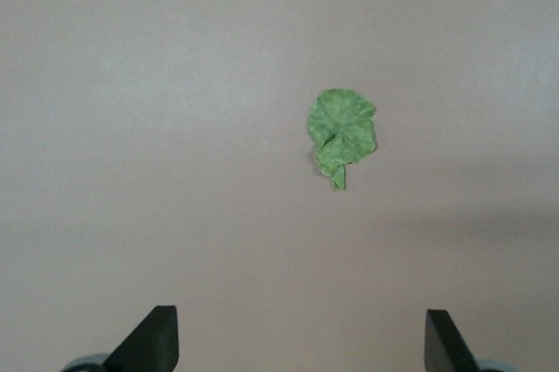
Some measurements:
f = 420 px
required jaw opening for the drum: No drum in view.
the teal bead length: Not in this picture.
